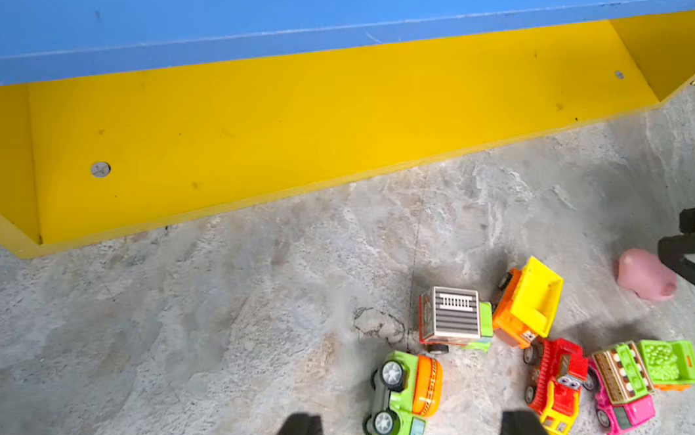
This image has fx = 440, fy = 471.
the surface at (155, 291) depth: 269 millimeters
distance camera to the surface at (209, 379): 258 millimeters
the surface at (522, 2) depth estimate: 197 millimeters
